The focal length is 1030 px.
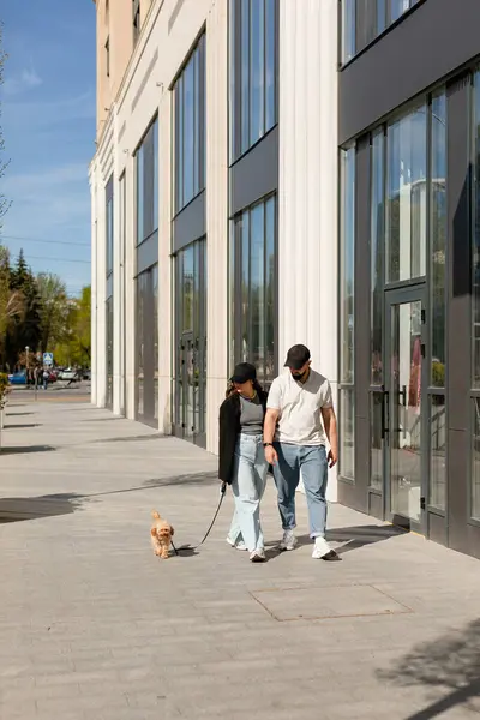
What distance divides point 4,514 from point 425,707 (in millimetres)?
7535

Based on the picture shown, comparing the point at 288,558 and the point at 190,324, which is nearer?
the point at 288,558

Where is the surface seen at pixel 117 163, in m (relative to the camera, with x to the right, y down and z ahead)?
(-4.63, -7.38, 38.59)

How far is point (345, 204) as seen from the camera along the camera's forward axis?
12172 millimetres

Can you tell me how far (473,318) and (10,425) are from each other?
2301 cm

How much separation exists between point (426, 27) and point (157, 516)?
16.7ft

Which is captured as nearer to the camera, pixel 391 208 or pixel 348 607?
pixel 348 607

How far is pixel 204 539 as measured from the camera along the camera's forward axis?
9.58 m

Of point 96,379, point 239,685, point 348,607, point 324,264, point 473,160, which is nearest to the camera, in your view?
point 239,685

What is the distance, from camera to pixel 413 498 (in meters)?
10.0

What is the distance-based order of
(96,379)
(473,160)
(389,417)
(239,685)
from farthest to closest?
1. (96,379)
2. (389,417)
3. (473,160)
4. (239,685)

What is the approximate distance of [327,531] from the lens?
10125 mm

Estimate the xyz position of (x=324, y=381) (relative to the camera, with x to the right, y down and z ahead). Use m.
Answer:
(0.72, 0.18, 8.77)

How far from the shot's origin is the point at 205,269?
68.9 ft

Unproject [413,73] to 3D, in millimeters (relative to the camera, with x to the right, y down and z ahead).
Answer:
(1661, -2741, 9828)

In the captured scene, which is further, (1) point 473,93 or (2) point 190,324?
(2) point 190,324

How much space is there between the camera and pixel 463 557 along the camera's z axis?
336 inches

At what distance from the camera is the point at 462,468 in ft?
28.2

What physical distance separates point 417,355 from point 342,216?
9.73ft

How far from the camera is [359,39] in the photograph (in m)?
11.7

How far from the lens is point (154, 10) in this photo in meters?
27.4

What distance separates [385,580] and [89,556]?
2.63 m

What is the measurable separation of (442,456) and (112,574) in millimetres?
3121
